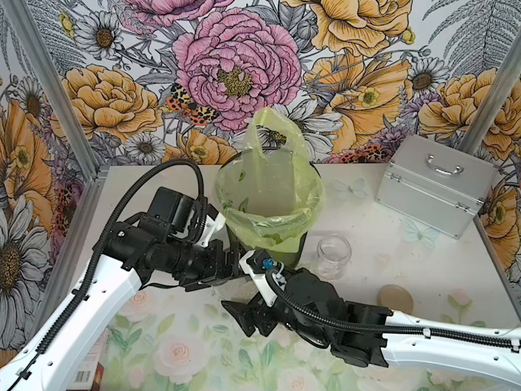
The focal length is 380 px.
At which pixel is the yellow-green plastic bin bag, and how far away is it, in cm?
(270, 192), 98.7 cm
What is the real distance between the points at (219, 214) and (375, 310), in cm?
32.2
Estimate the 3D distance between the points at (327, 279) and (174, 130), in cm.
63.0
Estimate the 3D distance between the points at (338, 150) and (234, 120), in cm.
35.1
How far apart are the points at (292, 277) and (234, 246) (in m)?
0.123
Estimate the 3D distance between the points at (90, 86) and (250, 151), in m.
0.512
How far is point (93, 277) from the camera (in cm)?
47.4
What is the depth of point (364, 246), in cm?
93.5
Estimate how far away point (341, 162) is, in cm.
128.0
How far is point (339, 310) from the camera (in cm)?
57.7
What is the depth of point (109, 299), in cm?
46.8
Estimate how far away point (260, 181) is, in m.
0.961
